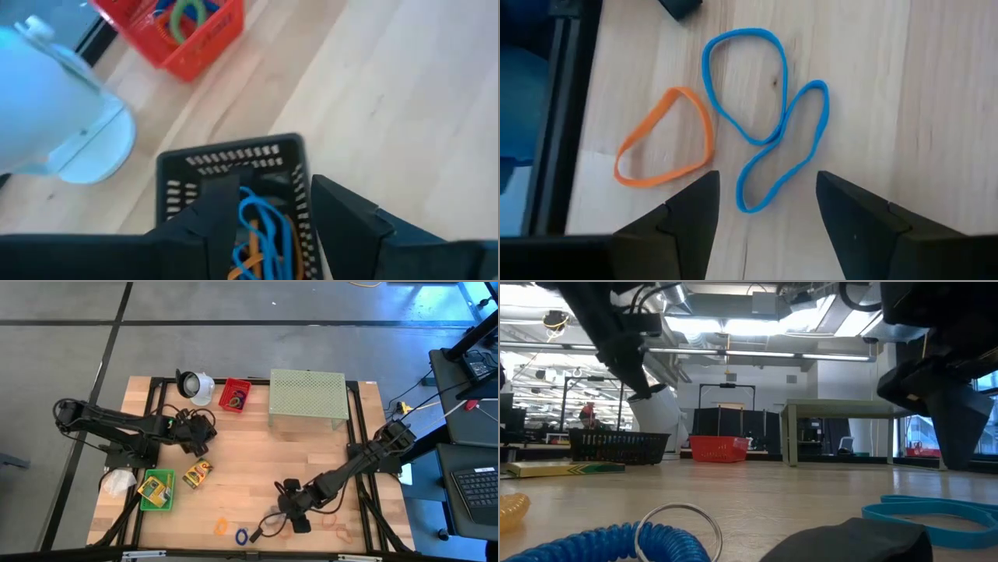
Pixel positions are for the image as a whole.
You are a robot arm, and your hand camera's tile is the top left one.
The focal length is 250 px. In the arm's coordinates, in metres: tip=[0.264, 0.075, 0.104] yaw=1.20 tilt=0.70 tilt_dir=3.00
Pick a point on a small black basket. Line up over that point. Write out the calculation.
Small black basket: pixel (234, 159)
Where the gripper would land: (288, 206)
Offset right in the image ≈ -0.042 m
Offset up in the image ≈ 0.036 m
Image right, in the arm's axes = (cos(yaw), sin(yaw)) = (cos(1.20), sin(1.20)) = (0.362, 0.932)
Image up, in the arm's axes = (-sin(yaw), cos(yaw)) = (-0.932, 0.362)
Move = offset right × image right + offset up × image up = -0.042 × (0.362, 0.932) + 0.036 × (-0.932, 0.362) = (-0.049, -0.026) m
New position = tip + move = (0.264, 0.075) + (-0.049, -0.026) = (0.215, 0.049) m
Length of the move = √((-0.049)² + (-0.026)²) = 0.055 m
Lined up already (within 0.02 m)? 0.055 ≥ 0.02, so no
